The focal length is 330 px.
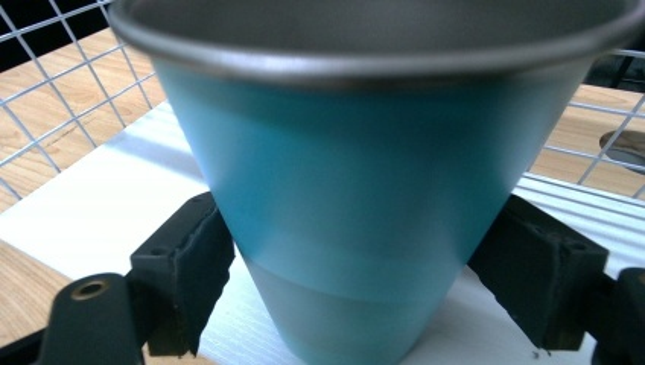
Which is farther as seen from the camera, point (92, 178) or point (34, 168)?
point (34, 168)

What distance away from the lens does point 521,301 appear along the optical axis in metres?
0.075

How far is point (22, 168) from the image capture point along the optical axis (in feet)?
0.765

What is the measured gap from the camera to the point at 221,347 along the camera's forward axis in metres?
0.136

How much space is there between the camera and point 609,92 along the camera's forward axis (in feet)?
0.922

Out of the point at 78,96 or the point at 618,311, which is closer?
the point at 618,311

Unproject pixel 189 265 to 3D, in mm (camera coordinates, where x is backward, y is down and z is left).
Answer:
(-69, 17, 28)

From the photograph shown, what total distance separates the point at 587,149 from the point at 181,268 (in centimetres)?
27.5

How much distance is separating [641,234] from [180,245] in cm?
22.4

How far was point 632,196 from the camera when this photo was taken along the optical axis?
0.657 feet

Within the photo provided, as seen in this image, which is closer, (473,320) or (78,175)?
(473,320)

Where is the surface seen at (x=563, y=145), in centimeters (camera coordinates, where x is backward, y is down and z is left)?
(-23.6, -2.7, -17.3)

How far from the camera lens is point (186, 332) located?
0.224 ft

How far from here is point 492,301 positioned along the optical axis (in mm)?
147

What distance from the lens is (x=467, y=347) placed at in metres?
0.134

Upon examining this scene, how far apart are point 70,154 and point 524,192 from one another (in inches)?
12.32

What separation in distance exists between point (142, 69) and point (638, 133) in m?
0.435
